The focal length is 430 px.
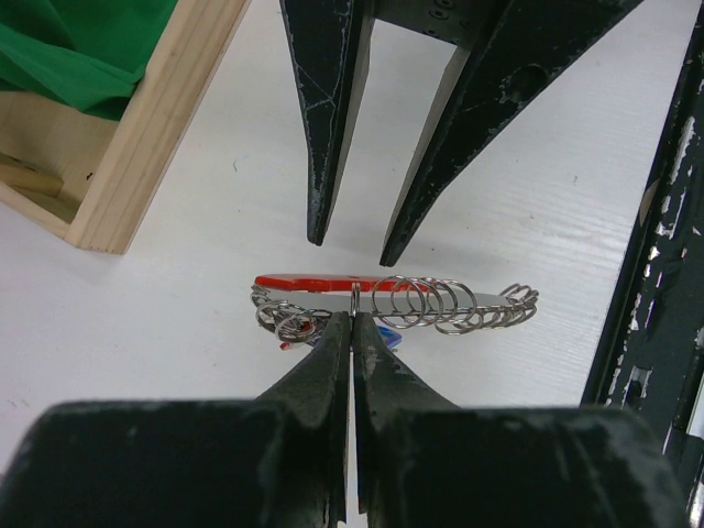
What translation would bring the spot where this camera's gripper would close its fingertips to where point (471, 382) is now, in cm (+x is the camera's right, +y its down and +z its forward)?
(8.2, 6.5, 15.3)

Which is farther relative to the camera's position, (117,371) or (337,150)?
(117,371)

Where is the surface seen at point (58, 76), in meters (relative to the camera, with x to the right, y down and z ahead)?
(-0.198, -0.123, 0.280)

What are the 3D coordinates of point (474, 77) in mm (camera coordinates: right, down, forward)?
(25, -40, 92)

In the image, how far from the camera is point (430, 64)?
12.98 inches

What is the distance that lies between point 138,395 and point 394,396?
0.360 meters

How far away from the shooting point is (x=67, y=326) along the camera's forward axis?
15.33 inches

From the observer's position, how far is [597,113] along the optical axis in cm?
29.8

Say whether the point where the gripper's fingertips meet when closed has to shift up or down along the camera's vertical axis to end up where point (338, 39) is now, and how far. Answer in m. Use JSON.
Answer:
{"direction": "up", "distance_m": 0.069}

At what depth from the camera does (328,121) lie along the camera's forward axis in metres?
0.112

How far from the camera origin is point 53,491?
0.097ft

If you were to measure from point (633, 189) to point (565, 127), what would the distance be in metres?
0.063

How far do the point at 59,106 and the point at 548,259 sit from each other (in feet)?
1.497

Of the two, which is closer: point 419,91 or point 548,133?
point 548,133

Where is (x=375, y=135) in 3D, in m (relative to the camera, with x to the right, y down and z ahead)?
(0.013, -0.099, 0.335)

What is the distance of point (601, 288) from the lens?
0.288 metres

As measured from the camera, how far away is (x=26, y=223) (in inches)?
16.21

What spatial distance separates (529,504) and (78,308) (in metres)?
0.449

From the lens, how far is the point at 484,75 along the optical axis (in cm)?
9.2

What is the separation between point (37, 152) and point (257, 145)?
0.230 metres

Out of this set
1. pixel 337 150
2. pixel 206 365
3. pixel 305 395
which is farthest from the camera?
pixel 206 365

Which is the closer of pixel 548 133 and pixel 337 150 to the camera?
pixel 337 150

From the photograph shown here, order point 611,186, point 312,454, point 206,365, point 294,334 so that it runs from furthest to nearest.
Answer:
point 206,365 > point 611,186 > point 294,334 > point 312,454

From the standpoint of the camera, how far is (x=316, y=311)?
14.5cm

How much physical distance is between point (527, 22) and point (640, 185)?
0.262 meters

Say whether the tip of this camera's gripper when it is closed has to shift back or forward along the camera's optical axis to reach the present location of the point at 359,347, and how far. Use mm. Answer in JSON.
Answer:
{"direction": "back", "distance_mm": 42}

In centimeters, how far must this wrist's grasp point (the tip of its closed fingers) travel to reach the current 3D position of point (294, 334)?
2.1
